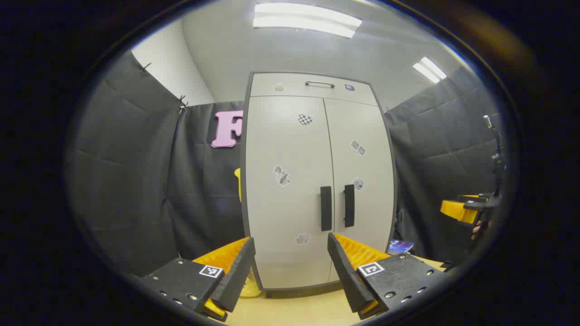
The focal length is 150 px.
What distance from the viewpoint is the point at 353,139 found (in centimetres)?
44.2

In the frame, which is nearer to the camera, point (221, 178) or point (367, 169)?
point (367, 169)

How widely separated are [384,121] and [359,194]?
34.5 centimetres

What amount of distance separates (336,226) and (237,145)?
807 millimetres

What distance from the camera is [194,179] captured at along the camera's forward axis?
0.814m

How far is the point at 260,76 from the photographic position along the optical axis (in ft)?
1.485

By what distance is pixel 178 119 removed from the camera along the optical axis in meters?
0.866

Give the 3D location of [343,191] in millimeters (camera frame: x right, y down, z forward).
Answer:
(166, 89, 418)

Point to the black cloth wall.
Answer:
(149, 181)

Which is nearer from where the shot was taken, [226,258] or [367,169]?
[226,258]

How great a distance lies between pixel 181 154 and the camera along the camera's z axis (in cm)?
82.1

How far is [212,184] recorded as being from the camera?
0.845 metres

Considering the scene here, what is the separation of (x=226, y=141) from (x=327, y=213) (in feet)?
2.782

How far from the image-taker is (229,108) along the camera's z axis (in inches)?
41.17

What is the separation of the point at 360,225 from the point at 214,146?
99.1 centimetres

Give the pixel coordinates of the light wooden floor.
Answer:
(299,308)

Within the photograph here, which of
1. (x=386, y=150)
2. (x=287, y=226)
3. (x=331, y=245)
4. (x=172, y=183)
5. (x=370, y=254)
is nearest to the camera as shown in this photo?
(x=370, y=254)

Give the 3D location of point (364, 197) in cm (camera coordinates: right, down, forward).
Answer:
(24.6, 12.0, 42.3)

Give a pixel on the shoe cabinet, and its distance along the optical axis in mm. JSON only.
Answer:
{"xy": [317, 181], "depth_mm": 416}

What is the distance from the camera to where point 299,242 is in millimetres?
388
